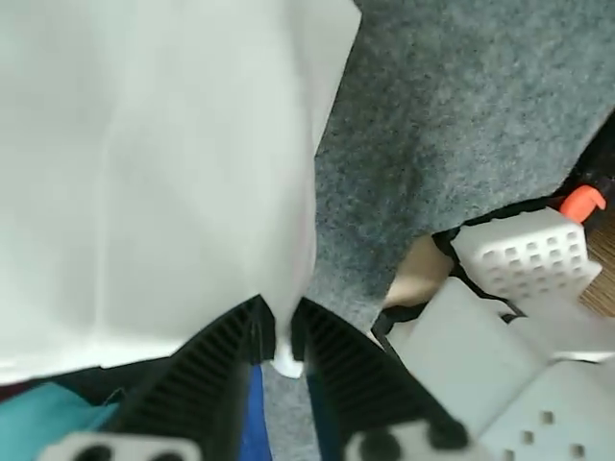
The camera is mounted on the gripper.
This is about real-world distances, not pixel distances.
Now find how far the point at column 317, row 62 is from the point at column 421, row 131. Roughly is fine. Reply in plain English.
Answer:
The estimated distance from the point at column 317, row 62 to the point at column 421, row 131 is 0.05 m.
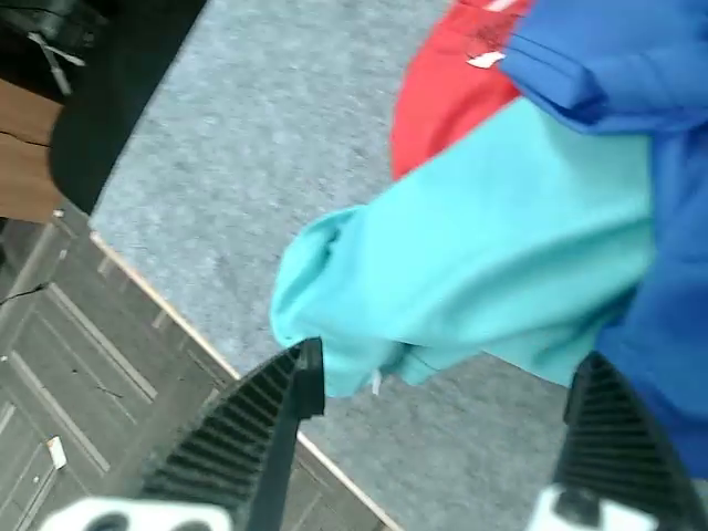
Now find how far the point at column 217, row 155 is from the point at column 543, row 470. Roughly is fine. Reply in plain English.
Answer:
The estimated distance from the point at column 217, row 155 to the point at column 543, row 470 is 0.27 m.
